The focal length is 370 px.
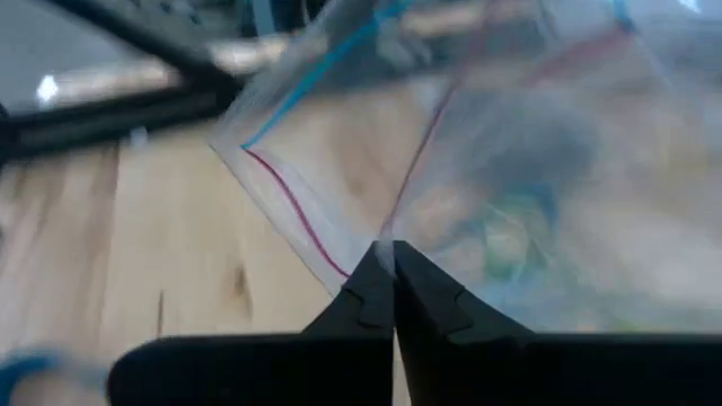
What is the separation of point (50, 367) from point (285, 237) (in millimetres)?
153

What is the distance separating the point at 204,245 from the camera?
0.873 ft

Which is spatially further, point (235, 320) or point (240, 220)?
point (240, 220)

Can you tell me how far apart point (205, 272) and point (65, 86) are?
376 mm

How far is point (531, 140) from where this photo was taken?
32.1cm

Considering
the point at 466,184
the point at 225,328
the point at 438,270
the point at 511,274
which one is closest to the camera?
the point at 438,270

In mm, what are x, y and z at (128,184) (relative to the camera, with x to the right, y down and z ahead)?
(-202, -16, 317)

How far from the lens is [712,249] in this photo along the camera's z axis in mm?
253

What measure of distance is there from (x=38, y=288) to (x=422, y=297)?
286 mm

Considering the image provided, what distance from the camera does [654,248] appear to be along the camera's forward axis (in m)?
0.254

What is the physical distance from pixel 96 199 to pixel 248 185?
12.8 cm

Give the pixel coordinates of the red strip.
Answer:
(298, 210)

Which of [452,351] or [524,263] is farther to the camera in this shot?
[524,263]

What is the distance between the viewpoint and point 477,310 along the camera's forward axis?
6.6 centimetres

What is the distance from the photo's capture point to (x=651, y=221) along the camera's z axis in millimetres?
269

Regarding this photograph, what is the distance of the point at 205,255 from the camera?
259 millimetres

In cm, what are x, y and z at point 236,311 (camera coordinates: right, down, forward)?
(-7.7, 6.8, 22.7)

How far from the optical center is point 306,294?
0.235 m
